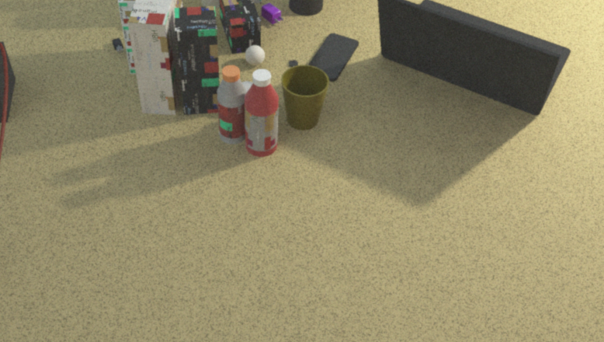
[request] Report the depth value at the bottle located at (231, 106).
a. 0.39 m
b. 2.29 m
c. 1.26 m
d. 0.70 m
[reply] c.
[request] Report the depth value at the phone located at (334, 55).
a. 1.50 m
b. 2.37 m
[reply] a.
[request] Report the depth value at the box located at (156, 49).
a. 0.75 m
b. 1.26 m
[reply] b.
